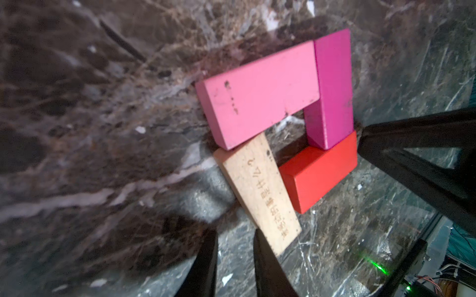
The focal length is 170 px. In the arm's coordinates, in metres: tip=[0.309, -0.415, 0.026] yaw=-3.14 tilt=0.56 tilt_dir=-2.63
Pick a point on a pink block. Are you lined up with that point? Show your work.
Pink block: at (259, 94)
Spot straight below the gripper: (228, 230)
Gap right in the image ≈ 0.007 m
Gap up in the image ≈ 0.074 m
Image right, in the arm's axes = (cos(yaw), sin(yaw)) = (cos(-3.14), sin(-3.14)) = (-1.000, -0.002)
Image up, in the arm's axes = (-sin(yaw), cos(yaw)) = (0.002, -1.000)
Move = gap right × image right + gap up × image up = 0.007 × (-1.000, -0.002) + 0.074 × (0.002, -1.000) = (-0.007, -0.074) m
Target = tip + move = (0.309, -0.415) + (-0.007, -0.074) = (0.302, -0.489) m
Distance to move = √((-0.007)² + (-0.074)²) = 0.074 m
Lined up (within 0.02 m)? 0.074 ≥ 0.02, so no
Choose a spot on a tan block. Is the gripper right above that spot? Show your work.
Tan block: at (259, 189)
Spot straight below the gripper: (228, 230)
Gap right in the image ≈ 0.011 m
Gap up in the image ≈ 0.029 m
Image right, in the arm's axes = (cos(yaw), sin(yaw)) = (cos(-3.14), sin(-3.14)) = (-1.000, -0.002)
Image up, in the arm's axes = (-sin(yaw), cos(yaw)) = (0.002, -1.000)
Move = gap right × image right + gap up × image up = 0.011 × (-1.000, -0.002) + 0.029 × (0.002, -1.000) = (-0.011, -0.029) m
Target = tip + move = (0.309, -0.415) + (-0.011, -0.029) = (0.298, -0.444) m
Distance to move = √((-0.011)² + (-0.029)²) = 0.031 m
Lined up (within 0.02 m)? 0.031 ≥ 0.02, so no
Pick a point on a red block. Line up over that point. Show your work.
Red block: at (319, 172)
Spot straight below the gripper: (228, 230)
Gap right in the image ≈ 0.057 m
Gap up in the image ≈ 0.030 m
Image right, in the arm's axes = (cos(yaw), sin(yaw)) = (cos(-3.14), sin(-3.14)) = (-1.000, -0.002)
Image up, in the arm's axes = (-sin(yaw), cos(yaw)) = (0.002, -1.000)
Move = gap right × image right + gap up × image up = 0.057 × (-1.000, -0.002) + 0.030 × (0.002, -1.000) = (-0.057, -0.030) m
Target = tip + move = (0.309, -0.415) + (-0.057, -0.030) = (0.252, -0.445) m
Distance to move = √((-0.057)² + (-0.030)²) = 0.064 m
Lined up to begin with (within 0.02 m)? 0.064 ≥ 0.02, so no
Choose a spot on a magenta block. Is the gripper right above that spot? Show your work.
Magenta block: at (331, 89)
Spot straight below the gripper: (228, 230)
Gap right in the image ≈ 0.057 m
Gap up in the image ≈ 0.078 m
Image right, in the arm's axes = (cos(yaw), sin(yaw)) = (cos(-3.14), sin(-3.14)) = (-1.000, -0.002)
Image up, in the arm's axes = (-sin(yaw), cos(yaw)) = (0.002, -1.000)
Move = gap right × image right + gap up × image up = 0.057 × (-1.000, -0.002) + 0.078 × (0.002, -1.000) = (-0.057, -0.078) m
Target = tip + move = (0.309, -0.415) + (-0.057, -0.078) = (0.252, -0.493) m
Distance to move = √((-0.057)² + (-0.078)²) = 0.097 m
Lined up (within 0.02 m)? 0.097 ≥ 0.02, so no
